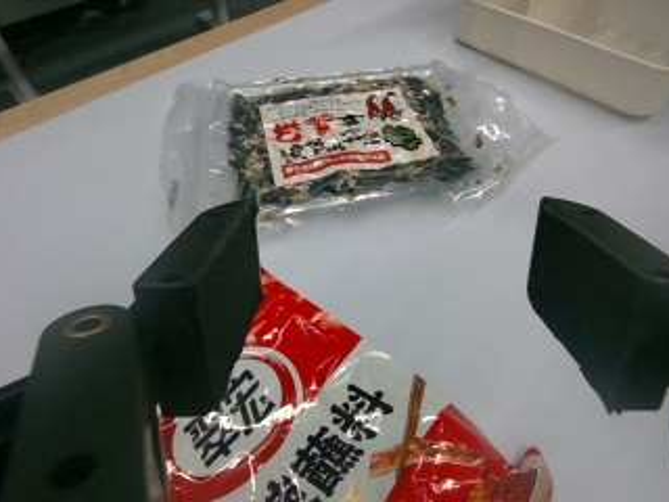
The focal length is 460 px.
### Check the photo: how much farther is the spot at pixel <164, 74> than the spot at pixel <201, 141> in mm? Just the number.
86

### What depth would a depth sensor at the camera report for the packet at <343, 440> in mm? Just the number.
216

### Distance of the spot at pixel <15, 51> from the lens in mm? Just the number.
1793

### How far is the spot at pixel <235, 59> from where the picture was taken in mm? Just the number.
448

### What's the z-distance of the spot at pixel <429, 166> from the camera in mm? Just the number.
315

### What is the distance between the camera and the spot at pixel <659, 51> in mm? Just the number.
430

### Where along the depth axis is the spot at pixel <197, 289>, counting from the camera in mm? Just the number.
75

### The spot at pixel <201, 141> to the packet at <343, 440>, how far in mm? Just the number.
242

